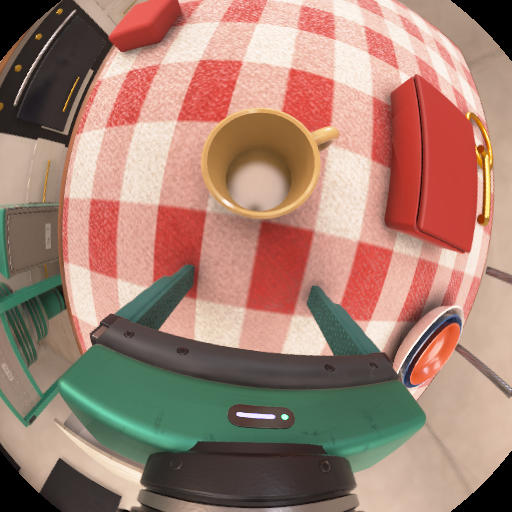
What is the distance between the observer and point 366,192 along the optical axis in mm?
185

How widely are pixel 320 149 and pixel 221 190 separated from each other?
9.7 cm

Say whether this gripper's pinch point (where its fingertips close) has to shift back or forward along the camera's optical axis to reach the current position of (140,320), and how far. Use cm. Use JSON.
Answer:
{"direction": "back", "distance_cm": 11.5}

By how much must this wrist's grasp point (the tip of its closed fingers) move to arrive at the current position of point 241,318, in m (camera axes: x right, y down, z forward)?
(-0.013, 0.039, 0.009)

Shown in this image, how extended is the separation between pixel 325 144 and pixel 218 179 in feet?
0.316

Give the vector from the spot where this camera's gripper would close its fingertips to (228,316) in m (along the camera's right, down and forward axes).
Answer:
(-0.027, 0.037, 0.008)

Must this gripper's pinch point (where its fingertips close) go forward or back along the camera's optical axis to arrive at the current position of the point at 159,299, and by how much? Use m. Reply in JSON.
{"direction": "back", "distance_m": 0.089}

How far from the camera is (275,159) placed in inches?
6.78

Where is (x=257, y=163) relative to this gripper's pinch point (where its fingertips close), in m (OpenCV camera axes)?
(0.006, -0.122, -0.033)

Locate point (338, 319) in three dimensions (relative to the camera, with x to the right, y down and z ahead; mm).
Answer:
(63, 48, 133)

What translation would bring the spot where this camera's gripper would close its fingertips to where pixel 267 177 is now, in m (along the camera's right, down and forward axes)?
(0.015, -0.108, -0.029)

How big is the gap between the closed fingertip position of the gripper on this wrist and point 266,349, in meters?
0.089

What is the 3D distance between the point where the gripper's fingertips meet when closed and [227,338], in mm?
76

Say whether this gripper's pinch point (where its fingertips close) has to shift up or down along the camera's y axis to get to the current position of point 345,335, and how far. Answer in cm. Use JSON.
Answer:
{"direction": "down", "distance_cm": 2.2}

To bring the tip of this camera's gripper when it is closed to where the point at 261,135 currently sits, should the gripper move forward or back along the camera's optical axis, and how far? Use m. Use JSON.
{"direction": "back", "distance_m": 0.066}

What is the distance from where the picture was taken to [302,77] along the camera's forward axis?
154mm

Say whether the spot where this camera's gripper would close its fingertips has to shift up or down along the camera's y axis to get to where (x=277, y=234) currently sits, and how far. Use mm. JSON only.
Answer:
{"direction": "up", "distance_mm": 54}

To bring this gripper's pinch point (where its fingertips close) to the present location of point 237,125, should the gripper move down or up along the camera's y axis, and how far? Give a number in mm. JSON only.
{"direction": "up", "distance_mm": 124}

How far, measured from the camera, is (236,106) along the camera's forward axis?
0.164 metres

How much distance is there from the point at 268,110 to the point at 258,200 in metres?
0.090
